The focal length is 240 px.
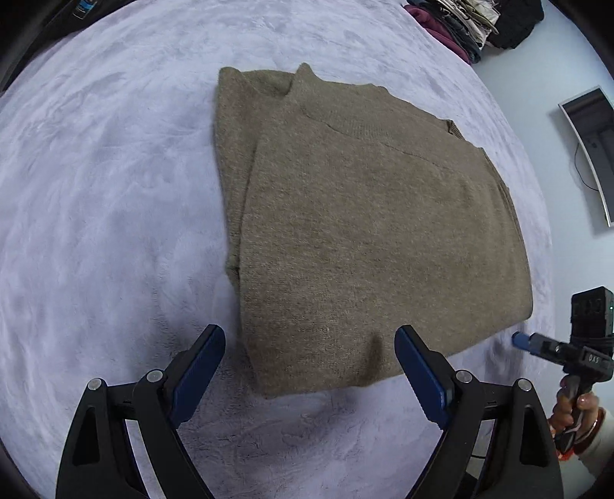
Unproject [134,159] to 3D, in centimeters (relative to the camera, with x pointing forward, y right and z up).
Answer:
(12.3, -12.4, 7.3)

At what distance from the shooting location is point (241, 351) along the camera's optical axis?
129 mm

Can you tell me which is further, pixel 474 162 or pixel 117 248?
pixel 474 162

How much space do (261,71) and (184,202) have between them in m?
0.144

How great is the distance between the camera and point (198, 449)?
0.106m

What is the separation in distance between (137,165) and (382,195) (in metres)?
0.190

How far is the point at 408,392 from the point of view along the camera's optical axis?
0.159m

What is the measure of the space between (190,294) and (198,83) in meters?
0.177

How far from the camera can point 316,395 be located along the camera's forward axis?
13.5 cm

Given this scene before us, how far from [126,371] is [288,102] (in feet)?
0.773

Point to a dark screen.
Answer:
(591, 153)

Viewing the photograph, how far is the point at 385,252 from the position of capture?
16.8cm

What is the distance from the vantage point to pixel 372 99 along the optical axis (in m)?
0.213

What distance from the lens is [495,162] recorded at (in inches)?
13.19

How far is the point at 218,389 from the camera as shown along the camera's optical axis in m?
0.119

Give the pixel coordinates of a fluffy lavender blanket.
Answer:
(114,230)

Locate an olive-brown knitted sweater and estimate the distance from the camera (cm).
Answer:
(368, 230), 16.7 cm

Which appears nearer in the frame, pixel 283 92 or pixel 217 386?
pixel 217 386

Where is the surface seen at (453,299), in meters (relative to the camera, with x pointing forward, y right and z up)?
(0.190, 0.135, -0.034)

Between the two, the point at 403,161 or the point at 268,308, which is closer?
the point at 268,308
